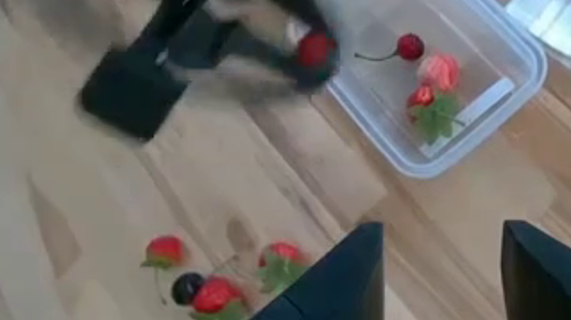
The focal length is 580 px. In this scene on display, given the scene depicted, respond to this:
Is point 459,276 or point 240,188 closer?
point 459,276

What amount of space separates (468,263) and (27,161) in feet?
1.393

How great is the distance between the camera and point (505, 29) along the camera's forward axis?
1.222ft

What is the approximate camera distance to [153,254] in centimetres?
47.7

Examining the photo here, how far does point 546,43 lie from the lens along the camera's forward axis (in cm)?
38.3

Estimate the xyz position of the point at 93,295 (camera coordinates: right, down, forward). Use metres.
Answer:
(-0.153, 0.111, 0.514)

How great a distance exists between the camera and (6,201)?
1.940 ft

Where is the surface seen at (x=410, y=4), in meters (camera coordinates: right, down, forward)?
(0.102, -0.126, 0.457)

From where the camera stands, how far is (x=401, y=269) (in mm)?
402

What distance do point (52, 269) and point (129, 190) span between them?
0.310 ft

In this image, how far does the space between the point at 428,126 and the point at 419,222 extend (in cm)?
6.9

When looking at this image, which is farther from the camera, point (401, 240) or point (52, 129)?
point (52, 129)

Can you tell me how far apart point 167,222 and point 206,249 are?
4.6 centimetres

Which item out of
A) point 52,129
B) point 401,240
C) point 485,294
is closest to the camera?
point 485,294

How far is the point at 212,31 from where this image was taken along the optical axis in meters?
0.292

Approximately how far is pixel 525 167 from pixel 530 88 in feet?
0.206

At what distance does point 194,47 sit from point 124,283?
10.92 inches

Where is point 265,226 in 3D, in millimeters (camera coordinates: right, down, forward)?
(-13, 51, 460)

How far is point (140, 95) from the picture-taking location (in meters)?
0.278

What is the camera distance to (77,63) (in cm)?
60.5

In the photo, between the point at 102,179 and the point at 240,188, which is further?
the point at 102,179

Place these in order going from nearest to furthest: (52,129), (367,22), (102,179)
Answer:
(367,22)
(102,179)
(52,129)

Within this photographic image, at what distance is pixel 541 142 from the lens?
38.0 cm
